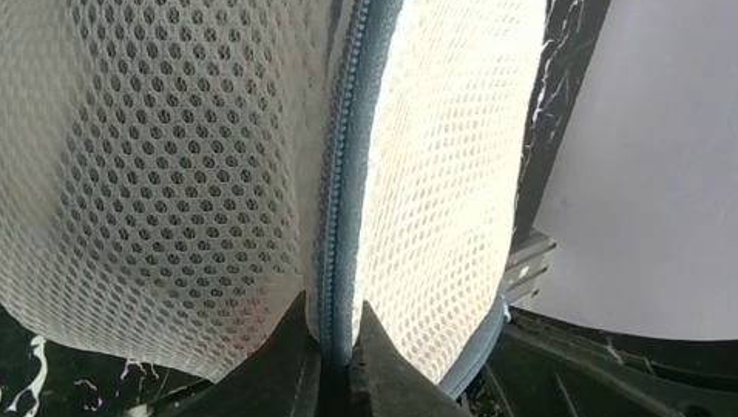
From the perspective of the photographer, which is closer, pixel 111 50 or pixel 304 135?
pixel 304 135

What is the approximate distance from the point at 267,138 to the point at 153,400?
0.759ft

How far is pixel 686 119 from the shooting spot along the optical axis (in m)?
0.614

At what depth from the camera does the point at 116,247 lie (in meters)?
0.155

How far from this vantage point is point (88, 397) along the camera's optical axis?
0.935 ft

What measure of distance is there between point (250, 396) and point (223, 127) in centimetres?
6.7

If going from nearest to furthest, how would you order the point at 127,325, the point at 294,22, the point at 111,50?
the point at 294,22, the point at 111,50, the point at 127,325

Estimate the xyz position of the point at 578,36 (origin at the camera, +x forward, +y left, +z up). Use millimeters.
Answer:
(559, -172, 141)

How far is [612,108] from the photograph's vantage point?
653 mm

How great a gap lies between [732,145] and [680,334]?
18.4 centimetres

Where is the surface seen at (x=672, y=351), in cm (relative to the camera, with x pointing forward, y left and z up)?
(24.0, -10.8, -5.1)

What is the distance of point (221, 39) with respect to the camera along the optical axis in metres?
0.132

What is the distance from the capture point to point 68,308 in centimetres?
17.2

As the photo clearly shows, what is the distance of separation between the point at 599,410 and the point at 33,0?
0.687ft

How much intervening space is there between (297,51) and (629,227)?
0.604 meters

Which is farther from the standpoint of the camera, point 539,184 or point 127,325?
point 539,184

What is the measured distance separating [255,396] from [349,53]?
0.053 metres

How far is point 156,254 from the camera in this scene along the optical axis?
6.02 inches

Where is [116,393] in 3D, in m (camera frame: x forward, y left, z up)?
(0.298, 0.116, -0.085)

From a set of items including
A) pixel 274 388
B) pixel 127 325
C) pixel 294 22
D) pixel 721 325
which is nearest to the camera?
pixel 274 388

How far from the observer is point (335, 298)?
4.39 inches

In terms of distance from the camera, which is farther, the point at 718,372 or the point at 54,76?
the point at 718,372

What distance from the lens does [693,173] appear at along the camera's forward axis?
0.616m
